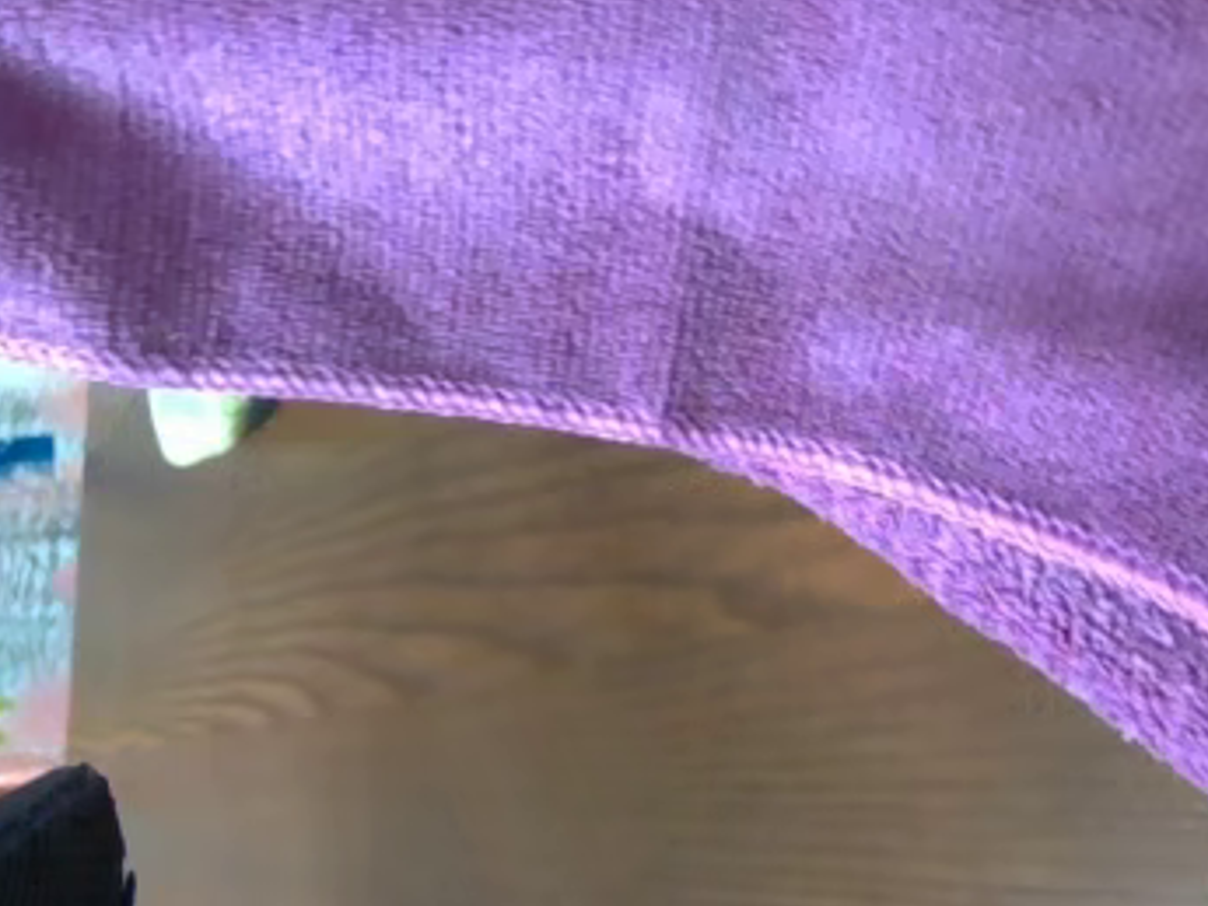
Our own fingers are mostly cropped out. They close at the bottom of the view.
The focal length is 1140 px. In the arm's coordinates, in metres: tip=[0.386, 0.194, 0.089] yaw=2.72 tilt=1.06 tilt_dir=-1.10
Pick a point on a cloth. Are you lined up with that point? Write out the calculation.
Cloth: at (1171, 239)
Where the gripper would land, going straight down: (1193, 783)
Offset right in the image ≈ 0.016 m
Offset up in the image ≈ 0.062 m
Image right, in the arm's axes = (cos(yaw), sin(yaw)) = (cos(2.72), sin(2.72)) = (-0.912, 0.409)
Image up, in the arm's axes = (-sin(yaw), cos(yaw)) = (-0.409, -0.912)
Move = offset right × image right + offset up × image up = 0.016 × (-0.912, 0.409) + 0.062 × (-0.409, -0.912) = (-0.040, -0.050) m
Goal = tip + move = (0.386, 0.194) + (-0.040, -0.050) = (0.346, 0.144) m
Distance to move = √((-0.040)² + (-0.050)²) = 0.064 m
Lined up (within 0.02 m)? 0.064 ≥ 0.02, so no
